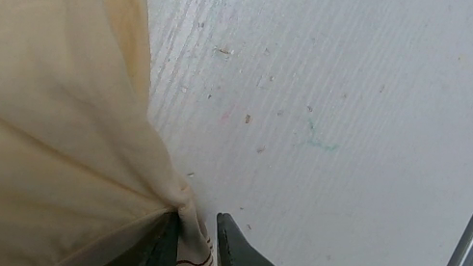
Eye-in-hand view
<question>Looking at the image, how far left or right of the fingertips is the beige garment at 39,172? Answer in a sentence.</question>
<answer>I need to move sideways to line up with the beige garment at 39,172, and the move is 4.8 cm left.</answer>
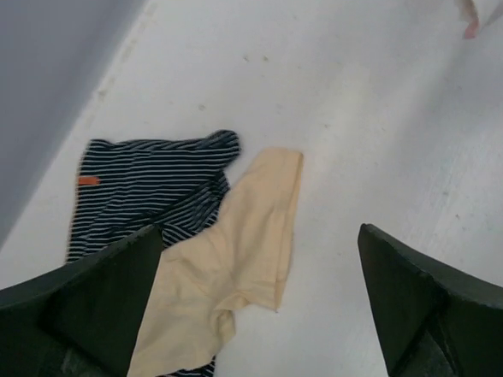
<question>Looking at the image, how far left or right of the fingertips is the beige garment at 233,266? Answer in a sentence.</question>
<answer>I need to move sideways to line up with the beige garment at 233,266, and the move is 4.3 cm left.</answer>
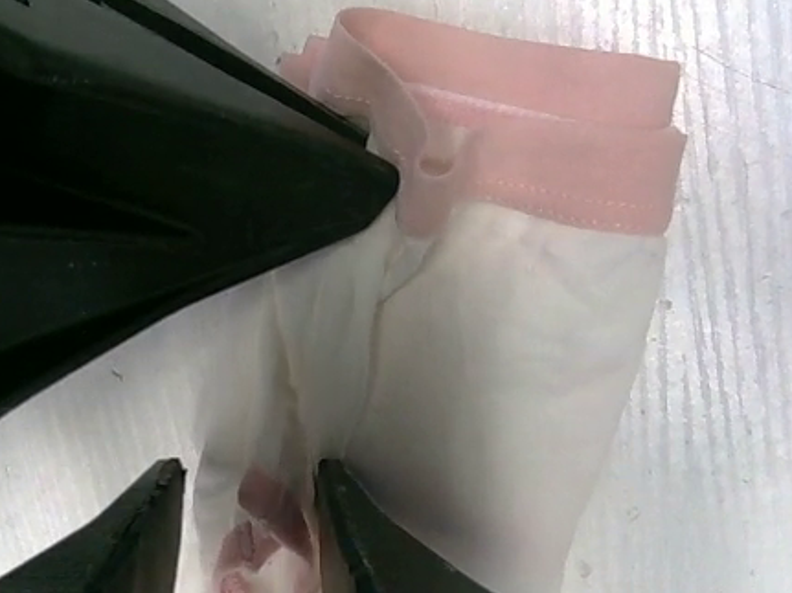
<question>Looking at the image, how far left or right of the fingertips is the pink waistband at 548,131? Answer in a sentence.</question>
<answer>I need to move sideways to line up with the pink waistband at 548,131, and the move is 5.3 cm right.</answer>
